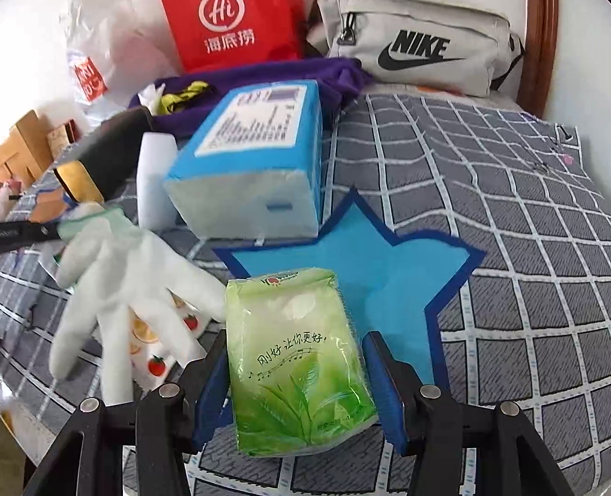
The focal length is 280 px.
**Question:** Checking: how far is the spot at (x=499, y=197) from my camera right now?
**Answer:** about 7.4 inches

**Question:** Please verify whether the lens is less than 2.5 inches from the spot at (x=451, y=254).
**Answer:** no

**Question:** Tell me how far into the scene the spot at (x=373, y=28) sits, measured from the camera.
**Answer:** about 13.0 inches

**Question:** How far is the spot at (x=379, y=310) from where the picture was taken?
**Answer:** about 5.4 inches

